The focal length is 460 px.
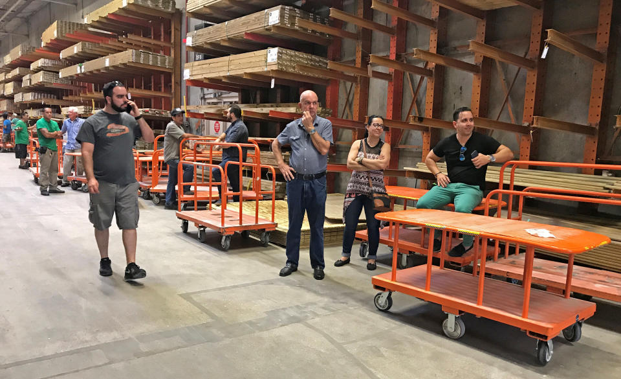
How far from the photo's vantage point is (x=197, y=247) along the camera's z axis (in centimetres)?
653

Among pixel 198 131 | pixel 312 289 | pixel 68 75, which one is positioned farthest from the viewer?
pixel 68 75

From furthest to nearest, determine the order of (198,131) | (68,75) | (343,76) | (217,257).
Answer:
1. (68,75)
2. (198,131)
3. (343,76)
4. (217,257)

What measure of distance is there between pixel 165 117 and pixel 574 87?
38.5ft

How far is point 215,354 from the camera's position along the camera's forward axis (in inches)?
129

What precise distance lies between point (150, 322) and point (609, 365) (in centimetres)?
352

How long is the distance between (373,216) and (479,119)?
196 centimetres

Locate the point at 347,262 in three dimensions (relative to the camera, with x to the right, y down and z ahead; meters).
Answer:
(0.46, 0.92, 5.84)

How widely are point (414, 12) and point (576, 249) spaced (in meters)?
6.93

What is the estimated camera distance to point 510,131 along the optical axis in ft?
21.2

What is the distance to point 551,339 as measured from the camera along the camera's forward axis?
3408 mm

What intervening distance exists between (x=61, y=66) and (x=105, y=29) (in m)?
6.00

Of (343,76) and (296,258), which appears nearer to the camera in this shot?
(296,258)

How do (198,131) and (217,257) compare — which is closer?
(217,257)

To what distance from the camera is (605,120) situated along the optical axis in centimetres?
630

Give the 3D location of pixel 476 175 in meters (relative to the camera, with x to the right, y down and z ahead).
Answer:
(1.89, -0.15, 5.30)

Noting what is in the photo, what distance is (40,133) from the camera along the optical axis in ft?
34.6

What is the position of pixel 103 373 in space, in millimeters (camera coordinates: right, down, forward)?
(-1316, 1170, 2959)

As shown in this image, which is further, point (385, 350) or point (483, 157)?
point (483, 157)

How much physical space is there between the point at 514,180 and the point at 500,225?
9.51 ft

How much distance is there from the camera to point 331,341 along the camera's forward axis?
3.56 m

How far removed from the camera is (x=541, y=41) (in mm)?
6754

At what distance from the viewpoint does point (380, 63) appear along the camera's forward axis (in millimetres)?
7496
